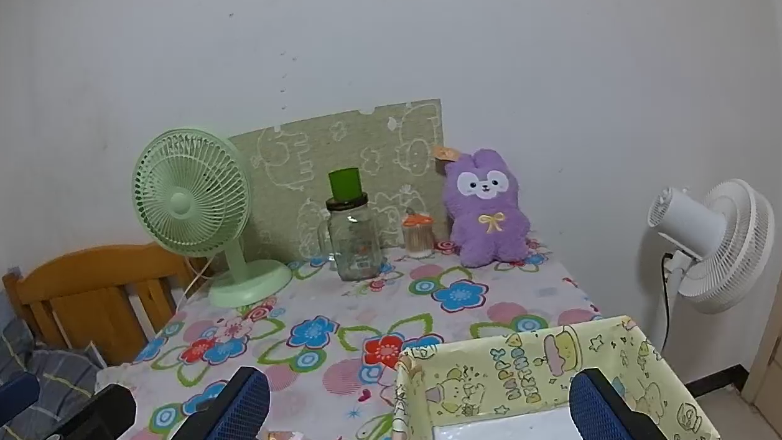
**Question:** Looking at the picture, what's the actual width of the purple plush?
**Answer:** 11.9 centimetres

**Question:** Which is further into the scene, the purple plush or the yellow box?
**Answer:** the purple plush

